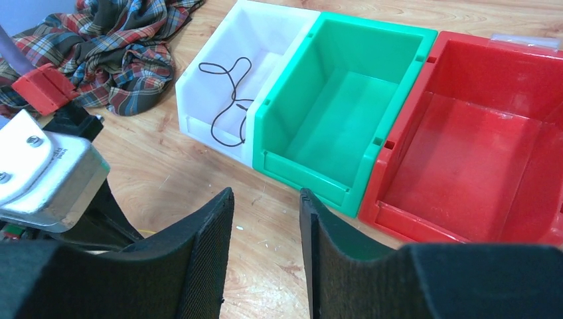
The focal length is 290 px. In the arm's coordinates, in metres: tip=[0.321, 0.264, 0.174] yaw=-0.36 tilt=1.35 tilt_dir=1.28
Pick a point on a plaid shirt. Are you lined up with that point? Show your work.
Plaid shirt: at (104, 44)
Spot straight below the gripper: (319, 247)
Error right in the image ~ -0.301 m
Error up in the image ~ 0.300 m
Image right, in the arm's axes = (cos(yaw), sin(yaw)) = (cos(-0.36), sin(-0.36)) = (0.936, -0.352)
Image up, in the arm's axes = (-sin(yaw), cos(yaw)) = (0.352, 0.936)
Move = error right * image right + error up * image up = -0.301 * (0.936, -0.352) + 0.300 * (0.352, 0.936) = (-0.176, 0.387) m
New position = tip + move = (0.321, 0.264) + (-0.176, 0.387) = (0.145, 0.651) m
Length of the move = sqrt((-0.176)**2 + 0.387**2) = 0.425 m
Lined up (within 0.02 m)? 0.425 >= 0.02, so no
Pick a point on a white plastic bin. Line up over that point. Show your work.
White plastic bin: at (263, 30)
Spot straight below the gripper: (319, 247)
Error right in the image ~ -0.049 m
Error up in the image ~ 0.270 m
Image right, in the arm's axes = (cos(yaw), sin(yaw)) = (cos(-0.36), sin(-0.36)) = (0.936, -0.352)
Image up, in the arm's axes = (-sin(yaw), cos(yaw)) = (0.352, 0.936)
Move = error right * image right + error up * image up = -0.049 * (0.936, -0.352) + 0.270 * (0.352, 0.936) = (0.049, 0.270) m
New position = tip + move = (0.321, 0.264) + (0.049, 0.270) = (0.370, 0.534) m
Length of the move = sqrt(0.049**2 + 0.270**2) = 0.274 m
Lined up to begin with (within 0.02 m)? 0.274 >= 0.02, so no
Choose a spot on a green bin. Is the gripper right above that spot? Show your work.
Green bin: at (329, 109)
Spot straight below the gripper: (319, 247)
Error right in the image ~ 0.023 m
Error up in the image ~ 0.158 m
Image right, in the arm's axes = (cos(yaw), sin(yaw)) = (cos(-0.36), sin(-0.36)) = (0.936, -0.352)
Image up, in the arm's axes = (-sin(yaw), cos(yaw)) = (0.352, 0.936)
Move = error right * image right + error up * image up = 0.023 * (0.936, -0.352) + 0.158 * (0.352, 0.936) = (0.077, 0.140) m
New position = tip + move = (0.321, 0.264) + (0.077, 0.140) = (0.398, 0.404) m
Length of the move = sqrt(0.077**2 + 0.140**2) = 0.160 m
Lined up (within 0.02 m)? 0.160 >= 0.02, so no
